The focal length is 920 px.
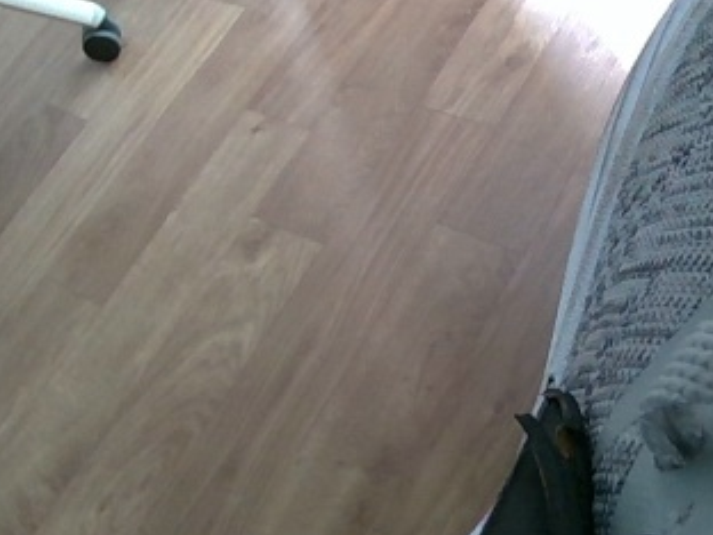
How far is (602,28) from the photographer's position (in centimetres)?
100.3

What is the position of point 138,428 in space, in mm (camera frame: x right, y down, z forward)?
(-219, 164, 991)

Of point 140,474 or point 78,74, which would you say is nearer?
point 140,474

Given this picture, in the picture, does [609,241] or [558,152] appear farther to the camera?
[558,152]

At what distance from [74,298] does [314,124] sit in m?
0.34

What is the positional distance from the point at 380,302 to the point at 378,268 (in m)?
0.04

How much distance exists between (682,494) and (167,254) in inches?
41.28

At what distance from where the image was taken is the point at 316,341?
95.2 cm

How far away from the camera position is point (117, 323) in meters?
1.07

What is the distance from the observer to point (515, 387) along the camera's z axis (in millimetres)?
837

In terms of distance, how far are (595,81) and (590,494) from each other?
0.95 metres

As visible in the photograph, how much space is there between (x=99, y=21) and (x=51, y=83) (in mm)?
129

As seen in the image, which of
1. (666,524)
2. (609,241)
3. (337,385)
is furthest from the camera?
(337,385)

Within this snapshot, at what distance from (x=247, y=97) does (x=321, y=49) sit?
110 millimetres

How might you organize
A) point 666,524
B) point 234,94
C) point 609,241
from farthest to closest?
point 234,94 → point 609,241 → point 666,524

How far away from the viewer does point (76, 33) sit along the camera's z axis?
138.2 cm

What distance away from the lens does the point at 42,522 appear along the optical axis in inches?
38.73

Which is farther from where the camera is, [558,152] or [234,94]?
[234,94]

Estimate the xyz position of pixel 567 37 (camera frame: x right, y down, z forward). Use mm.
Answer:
(242, -264, 1017)

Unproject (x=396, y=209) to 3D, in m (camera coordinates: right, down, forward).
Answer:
(0.045, -0.063, 0.992)

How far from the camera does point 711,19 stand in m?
0.12

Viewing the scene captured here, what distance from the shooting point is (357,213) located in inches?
39.77

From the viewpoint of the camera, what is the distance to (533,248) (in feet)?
2.95
